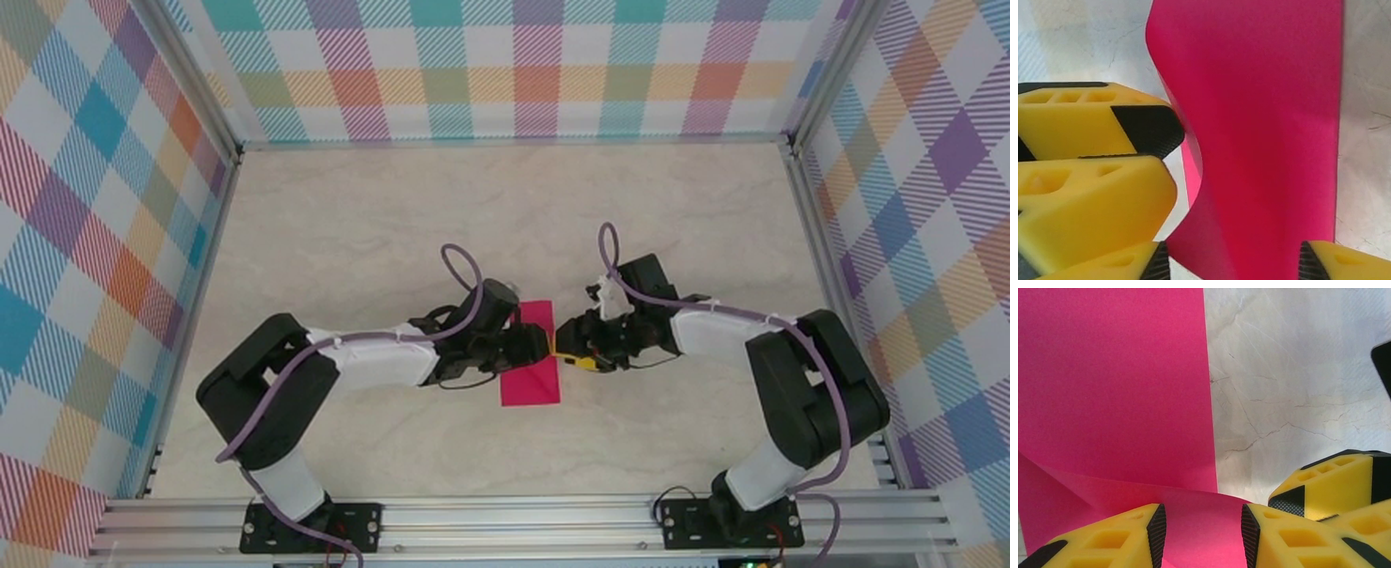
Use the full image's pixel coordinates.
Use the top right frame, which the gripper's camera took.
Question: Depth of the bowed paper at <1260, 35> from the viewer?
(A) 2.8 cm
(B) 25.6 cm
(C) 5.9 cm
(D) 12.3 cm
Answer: D

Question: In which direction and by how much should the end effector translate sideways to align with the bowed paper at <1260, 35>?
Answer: 0.9 cm to the right

